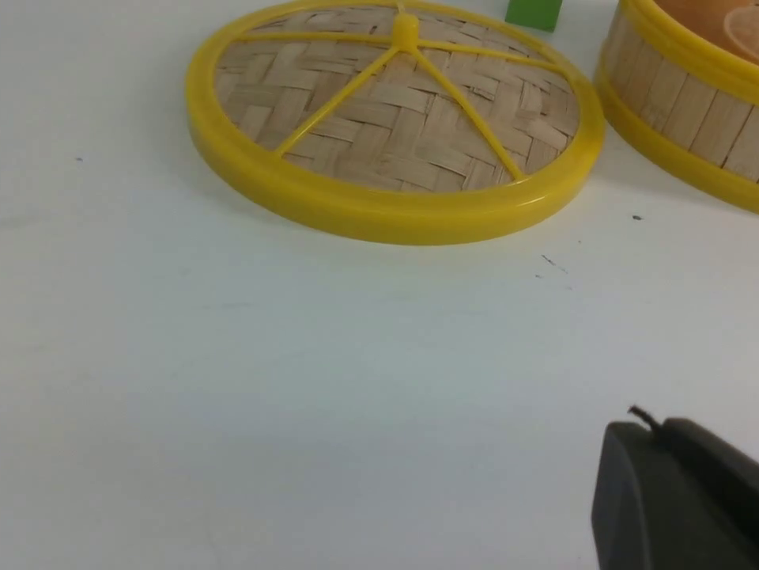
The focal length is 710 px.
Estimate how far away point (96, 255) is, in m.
0.28
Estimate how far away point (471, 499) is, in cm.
22.3
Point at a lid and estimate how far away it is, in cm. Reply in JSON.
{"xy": [397, 123], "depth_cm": 32.2}
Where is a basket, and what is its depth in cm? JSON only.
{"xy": [738, 131], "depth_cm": 33.5}
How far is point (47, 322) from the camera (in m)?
0.26
